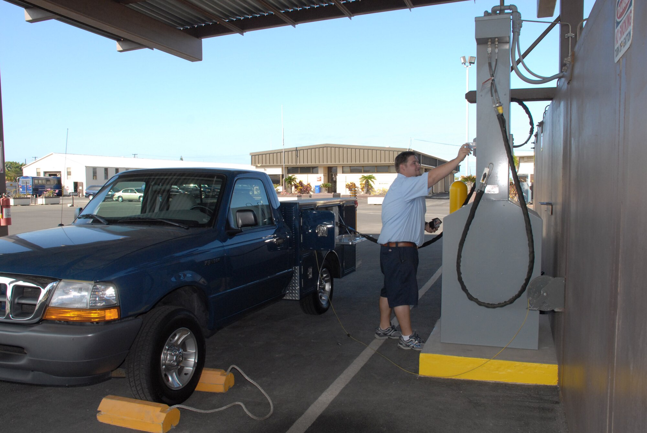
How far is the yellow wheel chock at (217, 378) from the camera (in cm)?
420.3
